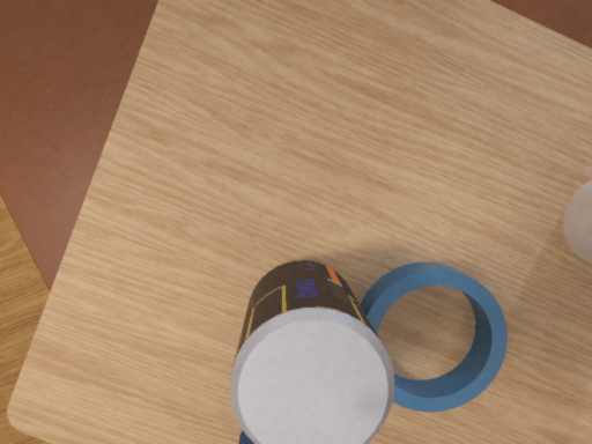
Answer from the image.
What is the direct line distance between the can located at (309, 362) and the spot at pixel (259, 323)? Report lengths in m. About 0.028 meters
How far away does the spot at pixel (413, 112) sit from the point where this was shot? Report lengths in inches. About 11.1 inches
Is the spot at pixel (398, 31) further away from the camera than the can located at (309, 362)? Yes
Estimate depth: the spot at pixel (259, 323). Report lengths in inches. About 7.6 inches
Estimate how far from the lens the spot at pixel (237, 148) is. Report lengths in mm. About 282 millimeters
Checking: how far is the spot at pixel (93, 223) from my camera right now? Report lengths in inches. About 11.2 inches
